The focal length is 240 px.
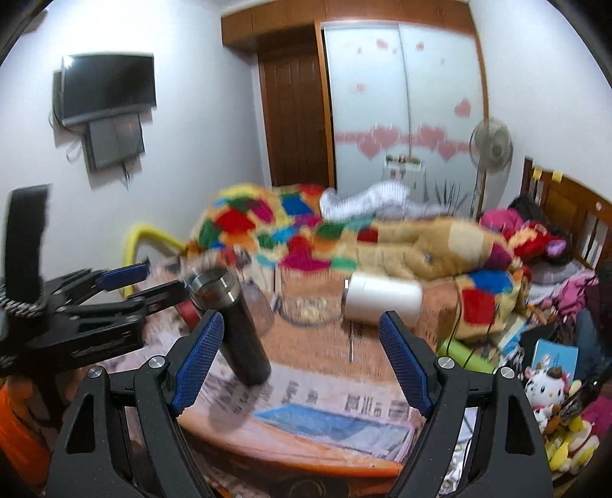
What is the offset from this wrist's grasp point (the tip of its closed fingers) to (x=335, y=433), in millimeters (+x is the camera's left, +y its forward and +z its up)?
(-51, 130, -215)

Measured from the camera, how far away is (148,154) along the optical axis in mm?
1294

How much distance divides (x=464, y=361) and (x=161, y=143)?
2.007 meters

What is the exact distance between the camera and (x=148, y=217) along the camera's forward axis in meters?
1.388

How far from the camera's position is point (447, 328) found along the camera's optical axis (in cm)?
48.4

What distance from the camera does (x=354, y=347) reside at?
1.268 ft

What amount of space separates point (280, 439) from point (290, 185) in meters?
3.036

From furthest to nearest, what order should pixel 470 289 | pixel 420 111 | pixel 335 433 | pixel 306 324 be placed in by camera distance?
pixel 420 111 > pixel 470 289 > pixel 306 324 > pixel 335 433

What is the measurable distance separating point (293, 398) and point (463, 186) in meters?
2.324

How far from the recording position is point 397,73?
152.0cm

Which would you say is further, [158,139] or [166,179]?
[166,179]

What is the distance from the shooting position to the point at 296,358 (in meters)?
0.383

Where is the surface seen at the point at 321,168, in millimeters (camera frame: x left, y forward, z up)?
(-293, 2810, 1059)

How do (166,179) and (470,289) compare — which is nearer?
(470,289)

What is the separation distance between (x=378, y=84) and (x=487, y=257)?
6.113ft

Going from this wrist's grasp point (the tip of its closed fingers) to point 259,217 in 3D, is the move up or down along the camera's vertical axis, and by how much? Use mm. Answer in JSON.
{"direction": "up", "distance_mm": 197}

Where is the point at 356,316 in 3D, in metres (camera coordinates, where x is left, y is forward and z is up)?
(-0.105, 0.406, -0.114)

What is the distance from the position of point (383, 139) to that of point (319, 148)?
0.983 meters

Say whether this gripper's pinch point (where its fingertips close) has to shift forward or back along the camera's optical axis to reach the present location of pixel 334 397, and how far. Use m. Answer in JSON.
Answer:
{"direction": "forward", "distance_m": 0.182}

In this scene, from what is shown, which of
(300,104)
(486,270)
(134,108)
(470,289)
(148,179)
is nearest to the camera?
(470,289)

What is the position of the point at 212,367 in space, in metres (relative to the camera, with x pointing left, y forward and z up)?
(0.157, 0.377, -0.208)

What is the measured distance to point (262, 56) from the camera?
7.328 ft

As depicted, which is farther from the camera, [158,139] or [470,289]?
[158,139]

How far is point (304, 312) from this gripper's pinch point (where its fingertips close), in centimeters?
35.8

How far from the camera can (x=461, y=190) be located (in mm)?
1806

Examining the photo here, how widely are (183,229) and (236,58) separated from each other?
211.1cm

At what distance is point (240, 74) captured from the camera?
2.147 metres
